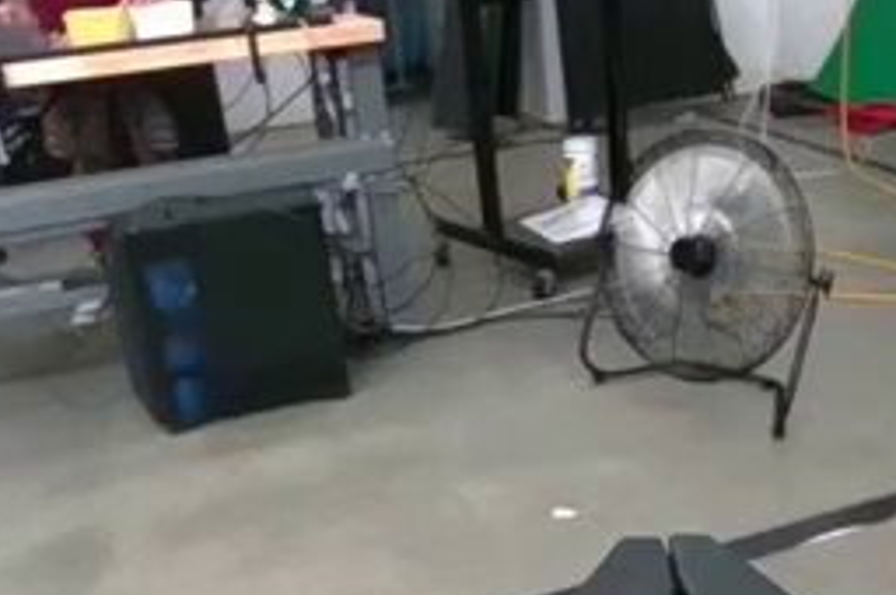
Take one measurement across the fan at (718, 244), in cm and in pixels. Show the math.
Physical size: about 51.2 cm
Edges: (680, 375), (750, 136)
Size in pixels = sqrt((750 - 680)^2 + (375 - 136)^2) = 249 px
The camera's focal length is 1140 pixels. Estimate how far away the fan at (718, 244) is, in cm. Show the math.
Depth = focal length * physical size / size in pixels = 1140 * 51.2 / 249 = 234.4 cm
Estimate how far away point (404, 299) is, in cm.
311.7
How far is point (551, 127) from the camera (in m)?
4.310
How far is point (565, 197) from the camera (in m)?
3.525
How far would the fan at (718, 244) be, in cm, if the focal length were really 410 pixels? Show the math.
Depth = focal length * physical size / size in pixels = 410 * 51.2 / 249 = 84.3 cm
